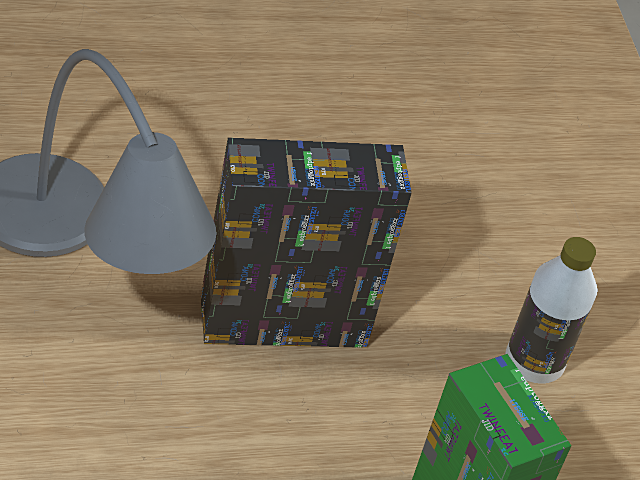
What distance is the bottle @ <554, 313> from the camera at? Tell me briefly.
Estimated at 162cm.
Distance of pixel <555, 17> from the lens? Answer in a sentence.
Pixel <555, 17> sits about 207cm away.
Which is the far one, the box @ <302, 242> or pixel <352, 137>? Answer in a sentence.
Pixel <352, 137> is the farther one.
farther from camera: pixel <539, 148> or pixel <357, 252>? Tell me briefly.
Looks like pixel <539, 148>.
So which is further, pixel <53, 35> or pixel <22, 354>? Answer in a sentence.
Pixel <53, 35> is the more distant one.
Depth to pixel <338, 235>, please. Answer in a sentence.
The camera is 156cm from pixel <338, 235>.
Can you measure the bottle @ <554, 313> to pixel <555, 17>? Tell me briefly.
57cm
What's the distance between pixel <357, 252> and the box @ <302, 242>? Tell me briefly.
Somewhere around 5cm.
